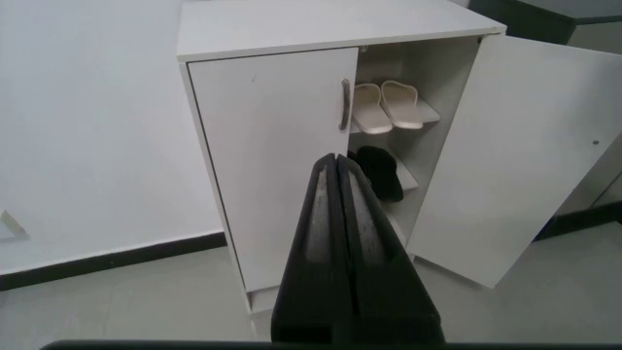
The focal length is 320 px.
camera depth of point (556, 237) (centimetres):
110
depth margin point (153, 288) over point (581, 52) (centimetres):
47
deeper of point (548, 232) and point (51, 98):
point (548, 232)
depth of point (307, 18) (centimetres):
48
depth reading for point (200, 104) (centimetres):
42
